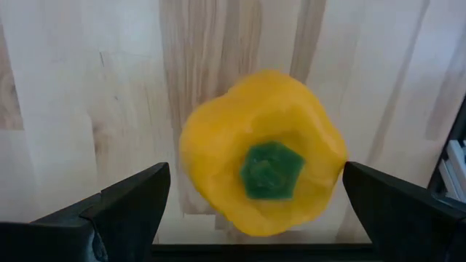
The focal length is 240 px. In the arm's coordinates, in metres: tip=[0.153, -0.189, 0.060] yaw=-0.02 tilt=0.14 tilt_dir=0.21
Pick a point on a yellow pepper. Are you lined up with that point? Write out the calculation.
Yellow pepper: pixel (261, 151)
Spot straight below the gripper: (257, 174)
Offset right in the picture: about 0.003 m
Offset up in the picture: about 0.010 m
Picture right, in the arm's axes = (cos(yaw), sin(yaw)) = (cos(-0.02), sin(-0.02)) = (1.000, -0.020)
Picture up, in the arm's axes = (-sin(yaw), cos(yaw)) = (0.020, 1.000)
Move = offset right * picture right + offset up * picture up = 0.003 * (1.000, -0.020) + 0.010 * (0.020, 1.000) = (0.003, 0.010) m
Goal = tip + move = (0.153, -0.189) + (0.003, 0.010) = (0.156, -0.179) m
Distance to move = sqrt(0.003^2 + 0.010^2) = 0.010 m
Lined up (within 0.02 m)? 0.010 < 0.02, so yes
